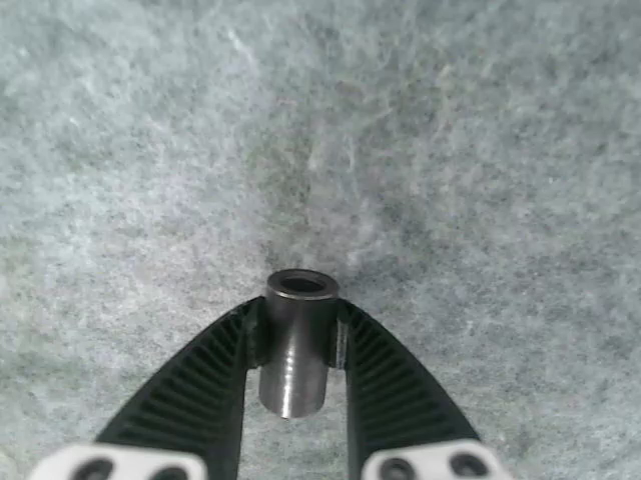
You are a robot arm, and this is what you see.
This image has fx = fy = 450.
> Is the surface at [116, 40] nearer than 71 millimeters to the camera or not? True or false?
false
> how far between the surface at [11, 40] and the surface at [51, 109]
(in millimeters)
The distance separating the surface at [11, 40] and the surface at [51, 109] is roughly 18 millimeters.
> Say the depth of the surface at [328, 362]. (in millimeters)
The surface at [328, 362] lies at roughly 122 millimeters from the camera.
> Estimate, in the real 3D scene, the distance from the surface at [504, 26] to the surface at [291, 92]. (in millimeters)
distance from the surface at [504, 26] to the surface at [291, 92] is roughly 53 millimeters
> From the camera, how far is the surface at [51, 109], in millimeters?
Relative to the camera, the surface at [51, 109] sits at a depth of 117 millimeters.
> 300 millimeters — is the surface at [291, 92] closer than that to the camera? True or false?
true
